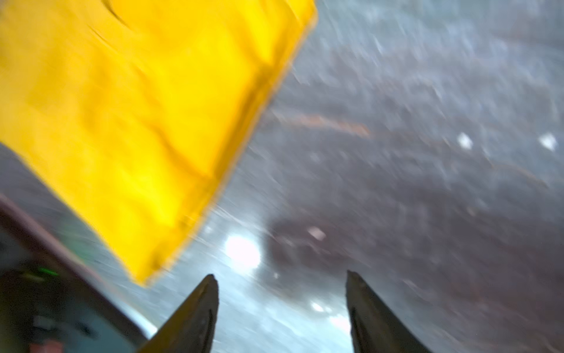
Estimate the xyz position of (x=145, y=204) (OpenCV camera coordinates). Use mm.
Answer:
(-93, 20, 139)

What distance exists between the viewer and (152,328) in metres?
0.15

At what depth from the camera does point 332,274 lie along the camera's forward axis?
0.450 ft

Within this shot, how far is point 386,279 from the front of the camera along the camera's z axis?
132 mm

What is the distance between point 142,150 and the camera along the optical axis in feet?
0.47

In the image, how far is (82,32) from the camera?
167 millimetres

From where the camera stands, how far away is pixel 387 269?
5.23 inches

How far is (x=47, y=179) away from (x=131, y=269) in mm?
95

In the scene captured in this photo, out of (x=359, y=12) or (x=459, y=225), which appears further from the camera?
(x=359, y=12)

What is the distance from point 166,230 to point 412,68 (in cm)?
20.6

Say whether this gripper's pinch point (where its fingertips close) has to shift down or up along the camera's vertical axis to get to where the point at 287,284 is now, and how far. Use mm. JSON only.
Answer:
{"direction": "down", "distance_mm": 23}

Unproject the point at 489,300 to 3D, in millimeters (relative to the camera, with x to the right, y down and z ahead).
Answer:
(133, 74, 124)

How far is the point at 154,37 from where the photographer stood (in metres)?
0.15

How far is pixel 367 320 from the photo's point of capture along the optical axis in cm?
7.3

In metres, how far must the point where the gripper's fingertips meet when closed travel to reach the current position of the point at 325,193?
0.07

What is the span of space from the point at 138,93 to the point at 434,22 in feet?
0.74

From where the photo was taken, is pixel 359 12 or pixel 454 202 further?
pixel 359 12

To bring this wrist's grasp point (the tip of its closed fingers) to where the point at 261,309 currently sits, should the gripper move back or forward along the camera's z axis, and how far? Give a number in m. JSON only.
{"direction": "forward", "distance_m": 0.046}

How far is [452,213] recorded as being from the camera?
0.431 feet

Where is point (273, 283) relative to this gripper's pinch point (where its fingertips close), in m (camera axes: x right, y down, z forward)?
(-0.004, 0.023, 0.046)

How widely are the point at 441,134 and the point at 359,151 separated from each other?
0.06 metres

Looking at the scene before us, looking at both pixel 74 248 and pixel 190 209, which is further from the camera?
pixel 74 248

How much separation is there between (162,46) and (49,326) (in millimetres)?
204

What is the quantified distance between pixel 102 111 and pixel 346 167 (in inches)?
7.54

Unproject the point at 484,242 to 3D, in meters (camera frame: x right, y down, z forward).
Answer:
(0.133, 0.042, 0.127)
